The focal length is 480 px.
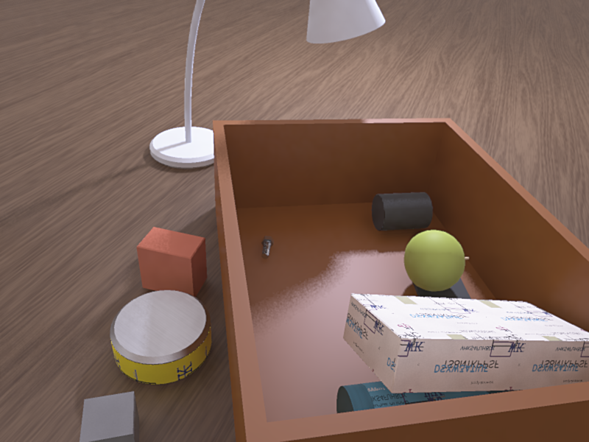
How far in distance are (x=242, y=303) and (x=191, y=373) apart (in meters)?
0.127

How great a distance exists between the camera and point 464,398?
277 millimetres

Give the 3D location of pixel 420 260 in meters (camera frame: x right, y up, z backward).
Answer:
(0.126, -0.039, -0.484)

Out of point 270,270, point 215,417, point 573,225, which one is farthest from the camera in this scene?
point 573,225

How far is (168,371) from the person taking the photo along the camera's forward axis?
0.398 metres

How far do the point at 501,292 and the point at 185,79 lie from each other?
491mm

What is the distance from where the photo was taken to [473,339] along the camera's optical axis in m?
0.328

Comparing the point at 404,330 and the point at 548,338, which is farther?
the point at 548,338

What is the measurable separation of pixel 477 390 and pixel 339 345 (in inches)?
5.61

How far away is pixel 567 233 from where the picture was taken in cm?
42.3

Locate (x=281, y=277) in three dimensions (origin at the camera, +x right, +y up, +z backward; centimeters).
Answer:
(-1.4, -6.1, -52.5)

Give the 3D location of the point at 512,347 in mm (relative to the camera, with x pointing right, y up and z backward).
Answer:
(154, -89, -340)

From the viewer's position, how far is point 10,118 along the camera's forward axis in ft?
2.638

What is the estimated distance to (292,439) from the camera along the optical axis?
250 millimetres

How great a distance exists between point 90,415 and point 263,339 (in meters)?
0.160

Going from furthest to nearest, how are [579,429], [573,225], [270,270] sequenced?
1. [573,225]
2. [270,270]
3. [579,429]

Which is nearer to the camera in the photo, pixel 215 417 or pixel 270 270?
pixel 215 417

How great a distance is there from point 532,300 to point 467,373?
17.0 cm

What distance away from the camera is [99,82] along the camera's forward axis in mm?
960

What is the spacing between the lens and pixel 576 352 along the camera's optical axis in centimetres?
36.0

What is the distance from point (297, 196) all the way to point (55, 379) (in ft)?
1.139

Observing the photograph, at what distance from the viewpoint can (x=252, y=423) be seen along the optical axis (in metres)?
0.256
